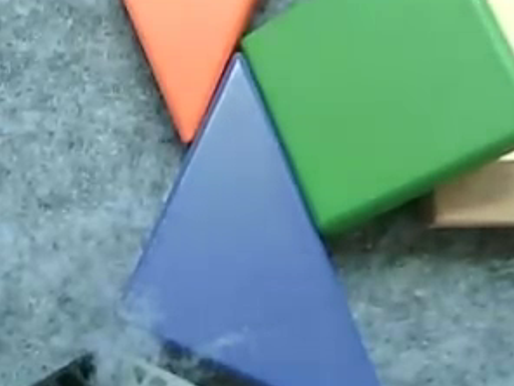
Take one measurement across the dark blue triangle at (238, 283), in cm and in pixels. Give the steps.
True size ≈ 3.0 cm
Edge pixels: (144, 324), (323, 247)
Size in pixels = √((323 - 144)² + (324 - 247)²) = 195 px
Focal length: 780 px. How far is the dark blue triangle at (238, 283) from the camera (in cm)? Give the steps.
Depth = focal length × true size / size in pixels = 780 × 3.0 / 195 = 12.0 cm
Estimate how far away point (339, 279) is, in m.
0.12
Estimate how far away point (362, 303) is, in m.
0.13
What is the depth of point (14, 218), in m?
0.14
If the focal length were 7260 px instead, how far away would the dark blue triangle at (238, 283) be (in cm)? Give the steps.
Depth = focal length × true size / size in pixels = 7260 × 3.0 / 195 = 111.7 cm
